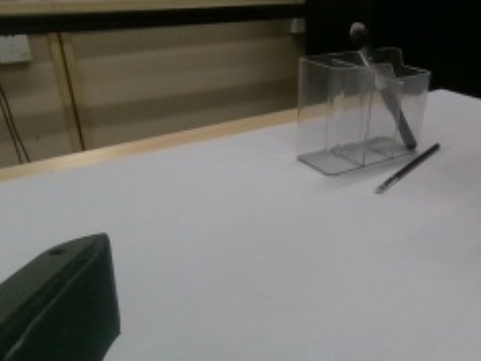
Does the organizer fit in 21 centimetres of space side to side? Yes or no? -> yes
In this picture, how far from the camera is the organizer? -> 39.7 centimetres
